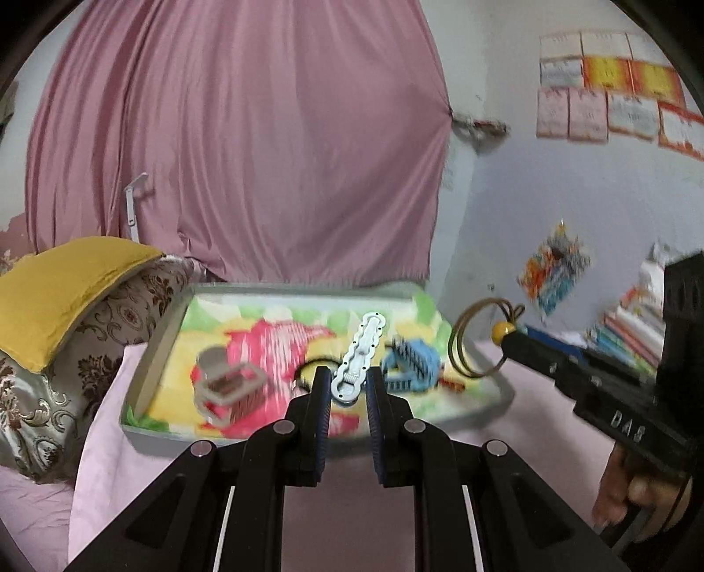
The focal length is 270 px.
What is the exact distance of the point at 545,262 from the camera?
911 millimetres

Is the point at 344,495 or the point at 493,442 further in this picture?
the point at 344,495

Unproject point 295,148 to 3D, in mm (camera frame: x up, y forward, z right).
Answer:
(688, 1020, -229)

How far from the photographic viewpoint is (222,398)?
16.9cm

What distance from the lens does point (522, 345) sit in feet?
0.439

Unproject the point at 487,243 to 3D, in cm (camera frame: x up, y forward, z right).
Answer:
(33.3, 126.7, 73.6)

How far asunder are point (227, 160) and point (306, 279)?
0.708 m

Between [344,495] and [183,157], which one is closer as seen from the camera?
[344,495]

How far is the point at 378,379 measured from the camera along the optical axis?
10.6 cm

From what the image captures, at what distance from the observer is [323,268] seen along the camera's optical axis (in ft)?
4.430

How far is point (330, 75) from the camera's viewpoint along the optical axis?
2.859 feet

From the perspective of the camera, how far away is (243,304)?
35.8 centimetres

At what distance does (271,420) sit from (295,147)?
3.755ft

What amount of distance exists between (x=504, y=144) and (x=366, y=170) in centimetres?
77.3

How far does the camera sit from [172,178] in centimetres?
95.0

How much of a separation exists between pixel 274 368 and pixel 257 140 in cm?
110.3

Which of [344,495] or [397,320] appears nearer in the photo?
[344,495]

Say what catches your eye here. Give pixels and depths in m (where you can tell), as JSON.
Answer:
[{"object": "yellow pillow", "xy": [66, 286]}, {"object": "tray", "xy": [150, 352], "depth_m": 0.199}, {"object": "white hair clip", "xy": [359, 359], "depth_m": 0.143}]
